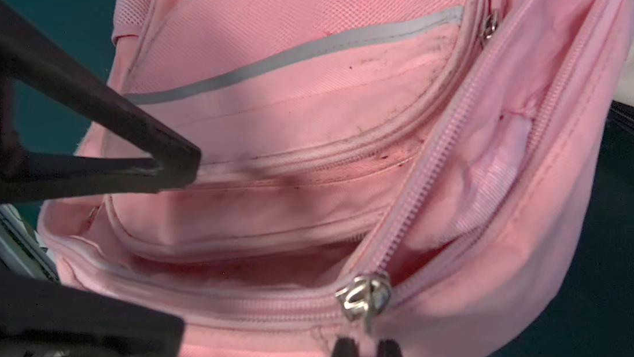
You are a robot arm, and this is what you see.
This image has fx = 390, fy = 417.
**Set the gripper width for the silver zipper slider at 367,295: how wide is it?**
1.1cm.

**i need the depth for the silver zipper slider at 367,295**
9.9cm.

